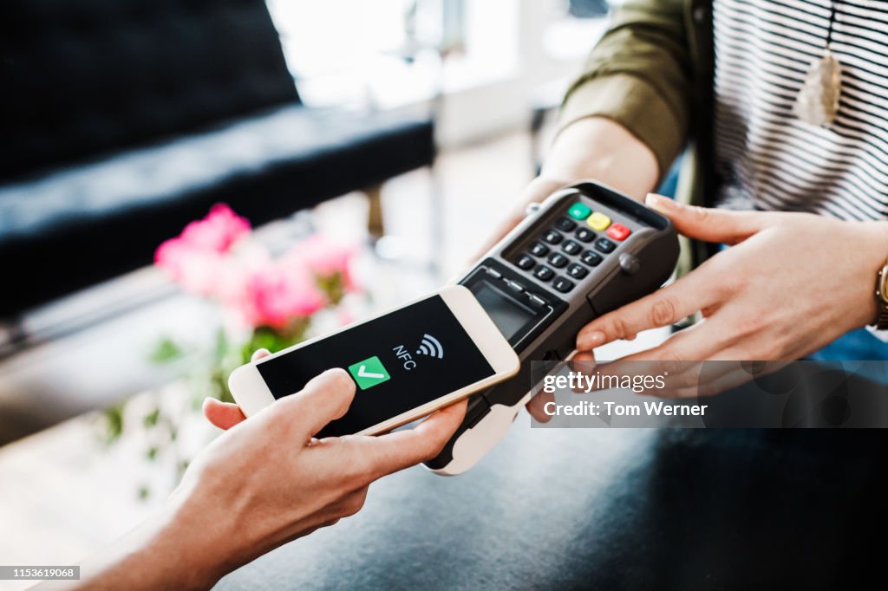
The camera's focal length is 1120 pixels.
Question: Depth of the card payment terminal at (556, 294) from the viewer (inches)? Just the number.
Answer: 21.5

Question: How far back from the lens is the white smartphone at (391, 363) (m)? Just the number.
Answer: 0.525

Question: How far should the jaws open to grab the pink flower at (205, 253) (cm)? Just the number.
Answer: 7.3

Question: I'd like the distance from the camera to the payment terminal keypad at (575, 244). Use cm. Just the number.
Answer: 56.9

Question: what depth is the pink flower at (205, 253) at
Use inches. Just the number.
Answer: 35.7

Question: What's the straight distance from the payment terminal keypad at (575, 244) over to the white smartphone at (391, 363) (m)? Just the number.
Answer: 0.116

